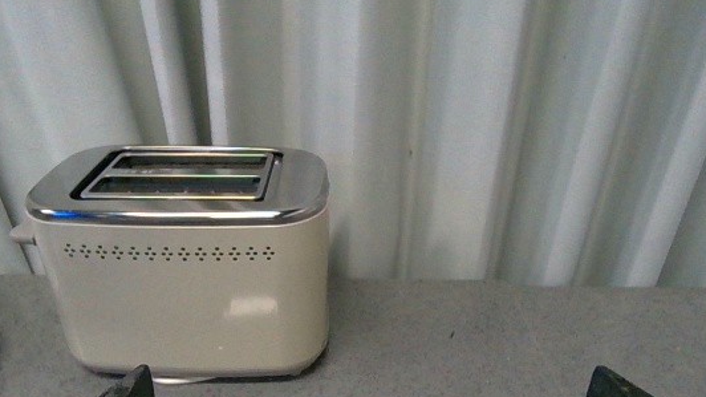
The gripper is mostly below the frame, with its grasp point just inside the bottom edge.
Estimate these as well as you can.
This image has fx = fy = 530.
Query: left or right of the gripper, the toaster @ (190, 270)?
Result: Left, no doubt.
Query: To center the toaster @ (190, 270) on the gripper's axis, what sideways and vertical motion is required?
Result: Move 11 cm to the left and 15 cm down.
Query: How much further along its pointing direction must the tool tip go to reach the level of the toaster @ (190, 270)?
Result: Roughly 29 cm ahead of the tips.
